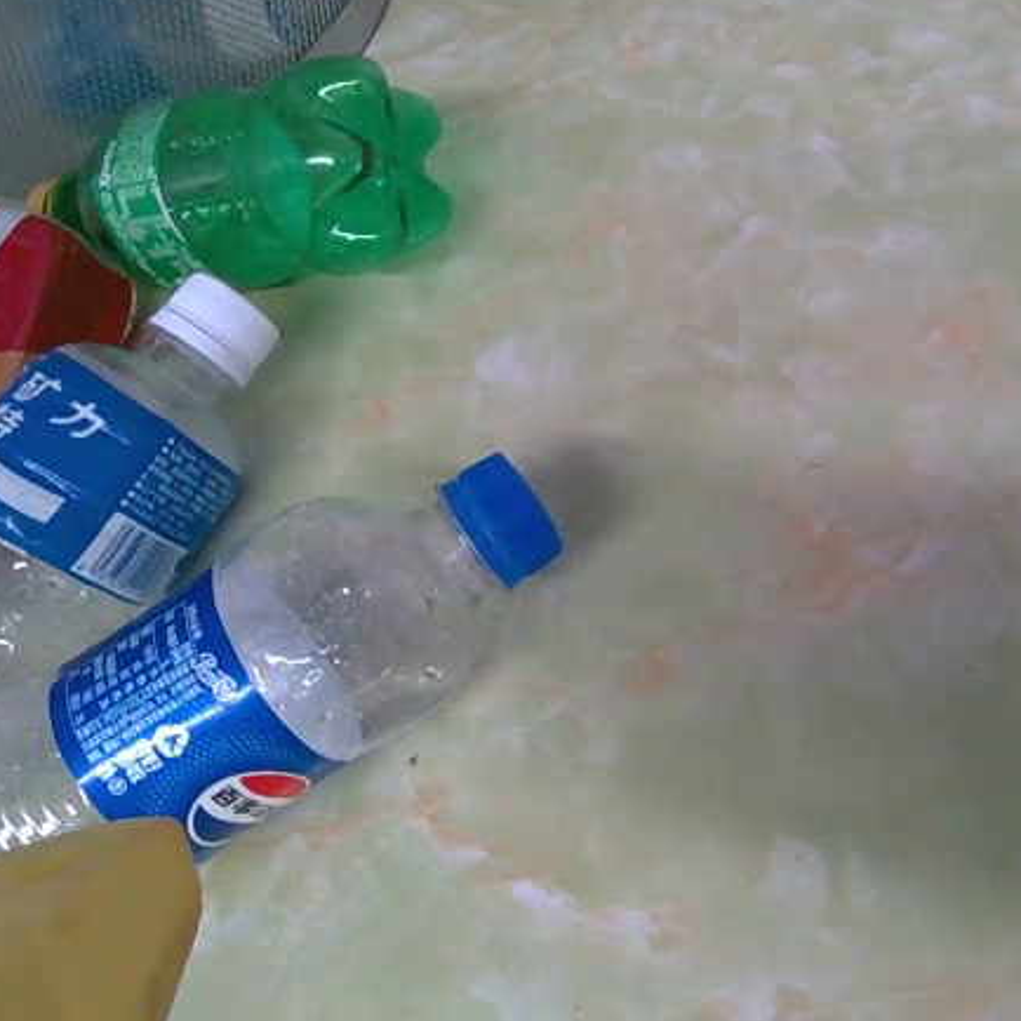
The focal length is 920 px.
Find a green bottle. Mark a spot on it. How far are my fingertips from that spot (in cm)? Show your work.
Where the fingertips would meet: pixel (649, 854), depth ~ 9.3 cm
Green bottle: pixel (274, 175), depth ~ 26.4 cm
Forward = object depth - fingertip depth = 26.4 - 9.3 = 17.1 cm
Right of the fingertips ~ -10.6 cm
Down from the fingertips ~ -12.9 cm
Straight-line distance = sqrt(forward**2 + right**2 + down**2) = sqrt(17.1**2 + (-10.6)**2 + (-12.9)**2) = 23.9 cm
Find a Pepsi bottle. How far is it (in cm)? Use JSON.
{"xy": [274, 683], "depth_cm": 19.1}
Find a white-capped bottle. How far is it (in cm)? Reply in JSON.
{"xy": [97, 483], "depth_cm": 23.1}
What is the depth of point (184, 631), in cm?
19.7
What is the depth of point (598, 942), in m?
0.200
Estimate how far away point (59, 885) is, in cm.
7.6
